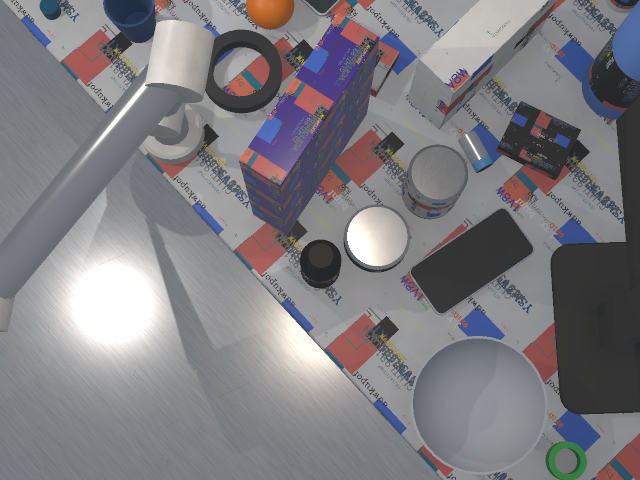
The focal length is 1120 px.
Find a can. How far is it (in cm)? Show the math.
Location: (376, 238)
Endpoints: (365, 270), (387, 206)
Apparent size = √((387 - 365)² + (270 - 206)²) = 68 px
Physical size ≈ 8.8 cm
Depth = focal length × physical size / apparent size = 1120 × 8.8 / 68 = 144.9 cm
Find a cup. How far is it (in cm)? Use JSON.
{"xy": [132, 15], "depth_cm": 151.2}
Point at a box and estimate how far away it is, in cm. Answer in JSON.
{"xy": [310, 124], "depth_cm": 118.8}
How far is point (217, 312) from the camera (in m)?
2.205
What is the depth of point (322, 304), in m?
1.450
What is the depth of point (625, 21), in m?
1.303
